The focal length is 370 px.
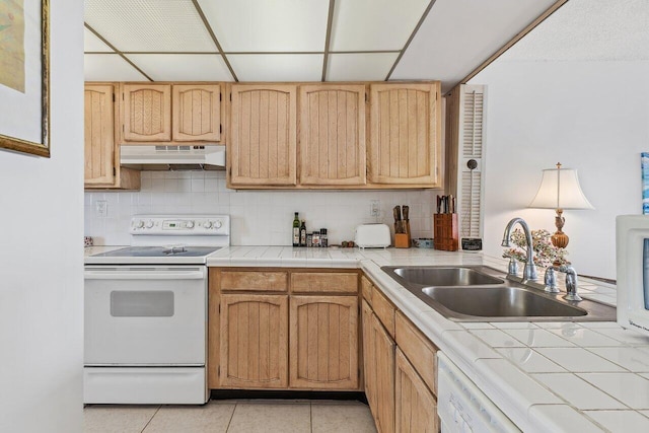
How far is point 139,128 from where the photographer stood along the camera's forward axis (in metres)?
2.62

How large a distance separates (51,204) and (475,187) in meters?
2.49

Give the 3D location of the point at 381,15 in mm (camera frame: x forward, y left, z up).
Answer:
(1812, -280, 980)

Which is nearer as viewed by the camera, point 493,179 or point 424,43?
point 424,43

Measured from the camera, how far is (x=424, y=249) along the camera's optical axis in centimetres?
276

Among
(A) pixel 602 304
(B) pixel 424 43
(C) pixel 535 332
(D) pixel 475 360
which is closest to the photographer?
(D) pixel 475 360

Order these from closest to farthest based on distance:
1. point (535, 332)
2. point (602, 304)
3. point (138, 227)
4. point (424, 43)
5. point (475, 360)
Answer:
point (475, 360) → point (535, 332) → point (602, 304) → point (424, 43) → point (138, 227)

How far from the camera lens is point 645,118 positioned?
3.01m

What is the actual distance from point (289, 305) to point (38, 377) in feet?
4.89

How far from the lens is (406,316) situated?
4.19ft

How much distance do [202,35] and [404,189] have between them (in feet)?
5.52

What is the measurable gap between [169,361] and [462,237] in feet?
6.94

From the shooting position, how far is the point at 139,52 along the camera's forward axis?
219 cm

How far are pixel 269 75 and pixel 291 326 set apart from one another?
1665mm

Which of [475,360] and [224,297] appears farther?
[224,297]

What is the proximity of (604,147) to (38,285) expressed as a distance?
146 inches

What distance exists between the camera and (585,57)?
2.96 meters

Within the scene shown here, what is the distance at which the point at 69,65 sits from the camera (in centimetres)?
104

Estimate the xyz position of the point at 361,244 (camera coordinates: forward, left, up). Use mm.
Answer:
(2773, -276, -212)

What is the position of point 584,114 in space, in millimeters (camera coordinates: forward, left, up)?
(2998, -2100, 827)

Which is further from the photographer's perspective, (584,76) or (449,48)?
(584,76)

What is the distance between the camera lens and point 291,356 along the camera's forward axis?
231 centimetres

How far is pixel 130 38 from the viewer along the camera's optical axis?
6.64 feet
